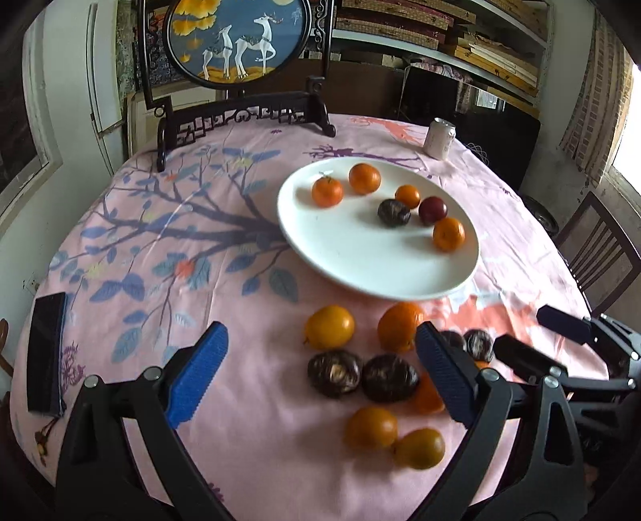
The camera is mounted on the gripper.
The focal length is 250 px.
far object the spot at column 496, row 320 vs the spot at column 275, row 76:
The spot at column 275, row 76
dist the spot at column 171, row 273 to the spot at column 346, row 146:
40.9 cm
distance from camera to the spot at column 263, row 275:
24.4 cm
